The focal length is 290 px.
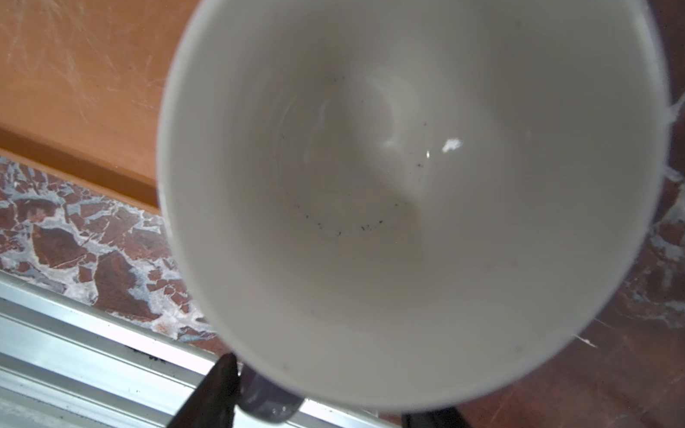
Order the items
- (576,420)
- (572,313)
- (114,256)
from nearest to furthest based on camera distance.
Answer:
(572,313)
(114,256)
(576,420)

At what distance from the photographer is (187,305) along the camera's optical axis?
0.483ft

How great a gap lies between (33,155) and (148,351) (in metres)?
0.10

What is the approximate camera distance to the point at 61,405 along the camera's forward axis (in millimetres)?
152

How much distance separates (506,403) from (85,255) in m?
0.24

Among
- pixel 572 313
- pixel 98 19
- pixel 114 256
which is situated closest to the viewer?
pixel 572 313

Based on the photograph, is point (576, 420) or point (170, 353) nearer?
point (170, 353)

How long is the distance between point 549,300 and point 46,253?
0.20 m

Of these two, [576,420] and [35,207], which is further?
[576,420]

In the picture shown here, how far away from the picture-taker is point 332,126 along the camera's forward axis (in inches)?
4.93

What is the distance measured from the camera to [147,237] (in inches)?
5.39

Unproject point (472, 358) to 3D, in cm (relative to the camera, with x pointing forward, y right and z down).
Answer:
(6.4, 2.6, 2.8)

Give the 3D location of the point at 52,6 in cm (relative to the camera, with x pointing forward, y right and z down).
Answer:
(10.8, -12.2, -8.2)

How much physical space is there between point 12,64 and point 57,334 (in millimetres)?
126

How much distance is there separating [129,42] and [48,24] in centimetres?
3.4

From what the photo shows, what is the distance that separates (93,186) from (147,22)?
6.9cm

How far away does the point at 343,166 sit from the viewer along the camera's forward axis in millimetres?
130

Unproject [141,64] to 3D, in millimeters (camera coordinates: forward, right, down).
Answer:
(117, -88, -61)

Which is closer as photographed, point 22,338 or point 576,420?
point 22,338

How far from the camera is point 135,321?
14.6 cm

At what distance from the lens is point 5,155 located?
0.11 meters

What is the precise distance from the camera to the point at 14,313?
138mm

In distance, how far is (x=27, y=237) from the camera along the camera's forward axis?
13.1 cm
